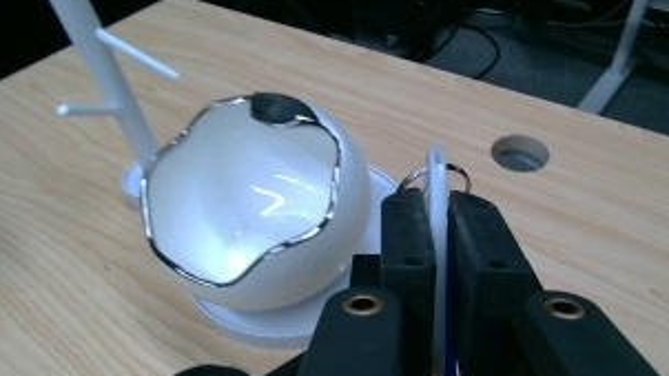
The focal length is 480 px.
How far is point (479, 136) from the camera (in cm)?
43.7
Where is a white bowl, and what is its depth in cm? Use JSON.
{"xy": [258, 186], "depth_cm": 33.9}
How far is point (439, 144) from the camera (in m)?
0.431
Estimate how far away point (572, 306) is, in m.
0.071
